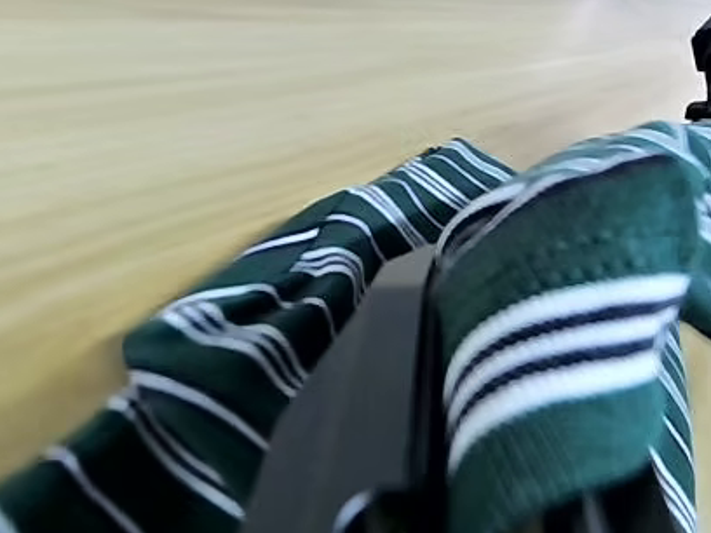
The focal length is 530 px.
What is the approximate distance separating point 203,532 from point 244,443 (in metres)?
0.013

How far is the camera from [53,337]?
0.130m

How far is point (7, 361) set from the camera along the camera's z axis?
124mm

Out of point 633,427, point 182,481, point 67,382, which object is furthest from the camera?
point 67,382

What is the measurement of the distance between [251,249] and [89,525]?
62 mm

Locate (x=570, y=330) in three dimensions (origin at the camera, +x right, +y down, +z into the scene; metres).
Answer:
(0.021, 0.006, 0.049)

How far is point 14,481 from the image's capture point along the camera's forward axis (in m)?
0.091

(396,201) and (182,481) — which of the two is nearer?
(182,481)

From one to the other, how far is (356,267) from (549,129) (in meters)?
0.229

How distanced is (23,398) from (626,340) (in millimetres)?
122

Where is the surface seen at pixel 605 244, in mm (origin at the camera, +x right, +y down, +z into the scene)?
(24, -2, 49)

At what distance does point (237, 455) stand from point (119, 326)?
0.202 feet

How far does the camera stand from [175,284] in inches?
5.53

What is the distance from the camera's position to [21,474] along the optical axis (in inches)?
3.63

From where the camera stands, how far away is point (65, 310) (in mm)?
133

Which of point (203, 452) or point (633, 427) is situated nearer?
point (633, 427)

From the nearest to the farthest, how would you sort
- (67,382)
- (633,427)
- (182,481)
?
(633,427)
(182,481)
(67,382)

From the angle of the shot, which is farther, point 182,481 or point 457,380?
point 182,481

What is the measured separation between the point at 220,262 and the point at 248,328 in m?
0.047

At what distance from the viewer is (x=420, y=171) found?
5.89 inches

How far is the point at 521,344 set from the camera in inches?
1.99

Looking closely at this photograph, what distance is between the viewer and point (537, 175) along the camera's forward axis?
0.195 feet

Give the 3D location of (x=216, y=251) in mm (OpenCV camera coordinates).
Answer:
(-37, -4, 148)
